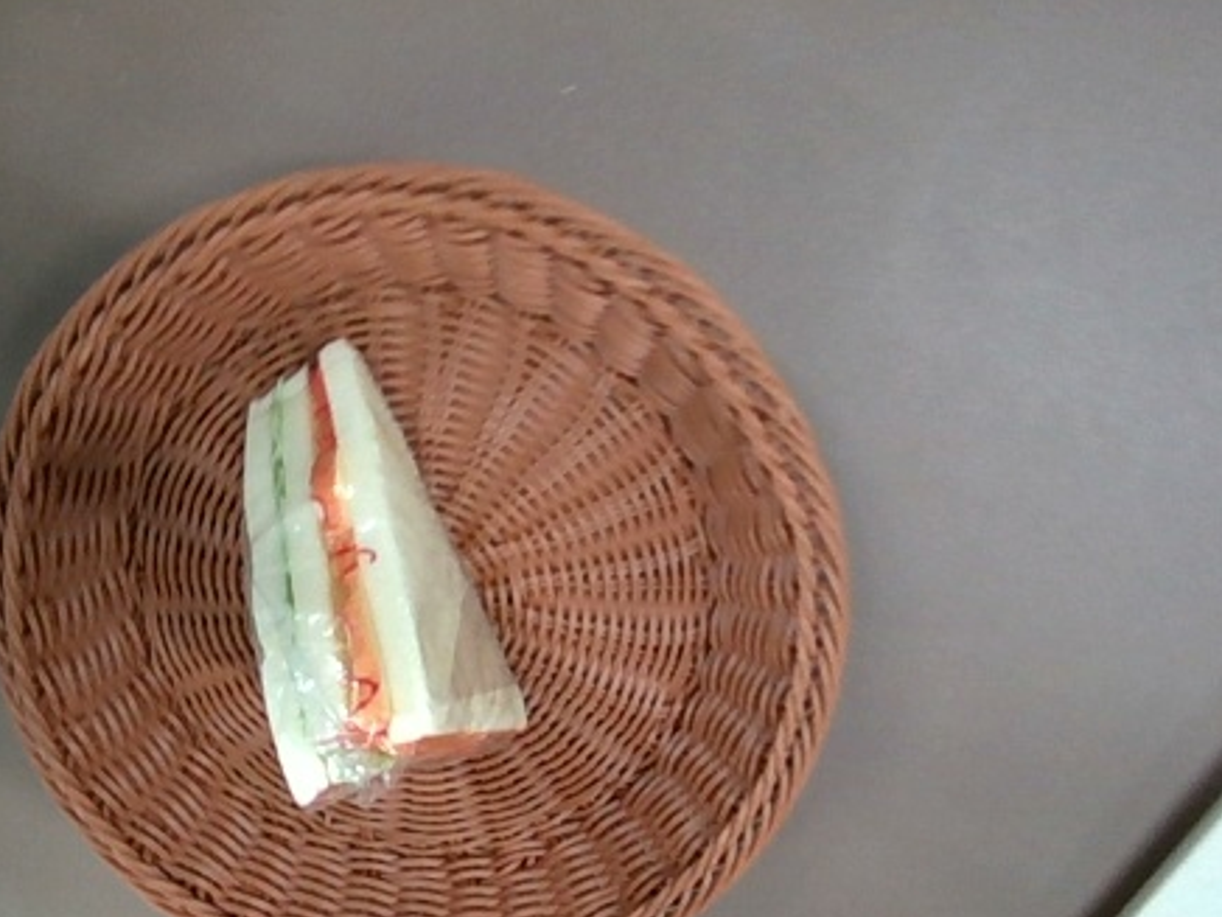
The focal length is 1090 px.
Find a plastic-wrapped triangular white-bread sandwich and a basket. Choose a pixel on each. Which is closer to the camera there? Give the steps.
Plastic-wrapped triangular white-bread sandwich: pixel (379, 651), depth ≈ 30.4 cm
Basket: pixel (623, 469), depth ≈ 37.8 cm
Depths: 30.4 < 37.8
Closer: plastic-wrapped triangular white-bread sandwich
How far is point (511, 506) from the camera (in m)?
0.38
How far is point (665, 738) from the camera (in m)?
0.41
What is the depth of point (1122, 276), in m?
0.36
